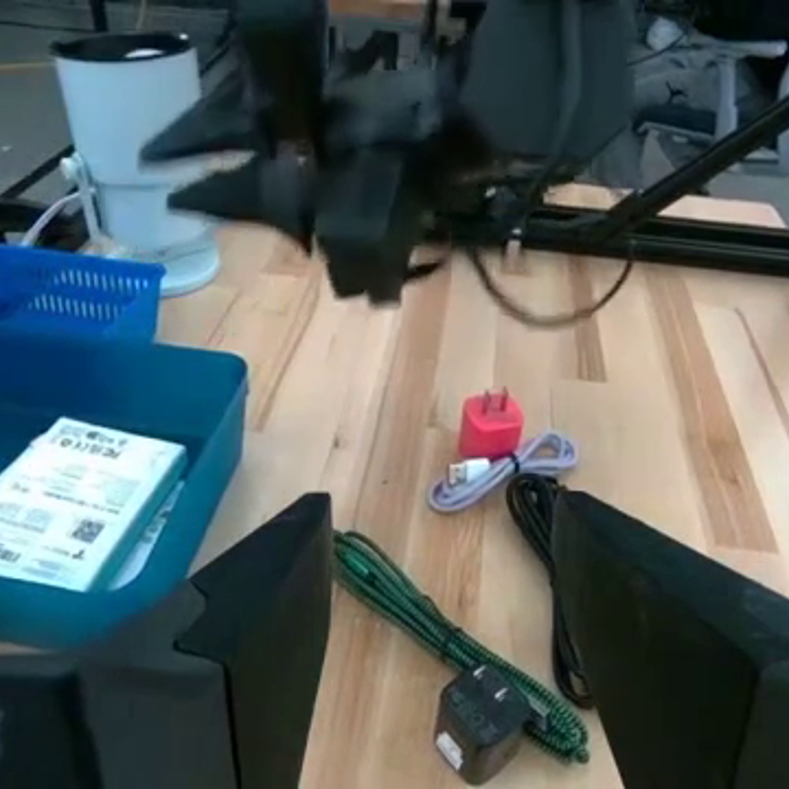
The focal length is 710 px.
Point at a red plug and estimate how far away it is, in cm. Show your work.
Position in the image: (492, 424)
Endpoints: (490, 393), (490, 456)
Span in pixels = 456 - 393 = 63 px
Real span ~ 4.1 cm
Distance = focal length * real span / span in pixels = 710 * 4.1 / 63 = 46.2 cm
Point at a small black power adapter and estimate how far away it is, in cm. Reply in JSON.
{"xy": [485, 711], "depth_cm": 30.0}
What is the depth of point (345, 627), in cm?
37.3
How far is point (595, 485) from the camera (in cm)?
46.3
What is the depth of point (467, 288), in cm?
65.4
